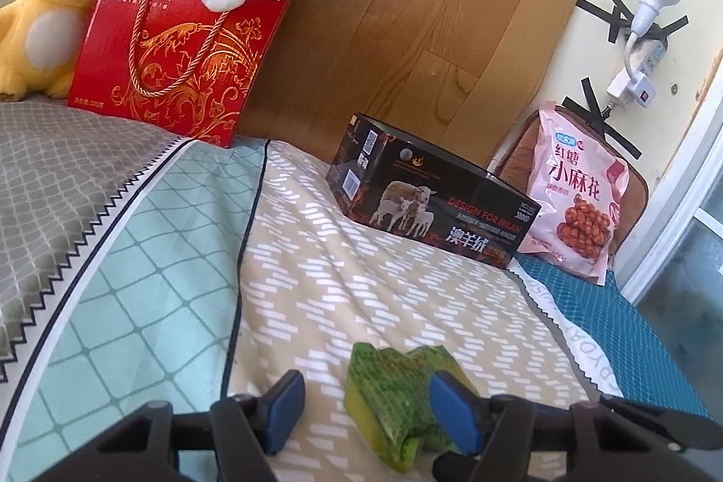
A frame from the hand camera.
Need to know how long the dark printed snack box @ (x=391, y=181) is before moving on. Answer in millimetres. 220
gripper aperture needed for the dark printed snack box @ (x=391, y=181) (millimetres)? 89
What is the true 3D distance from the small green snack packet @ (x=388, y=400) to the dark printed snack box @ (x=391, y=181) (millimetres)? 220
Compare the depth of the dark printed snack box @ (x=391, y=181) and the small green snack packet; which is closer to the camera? small green snack packet
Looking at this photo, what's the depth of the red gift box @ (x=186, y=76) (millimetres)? 310
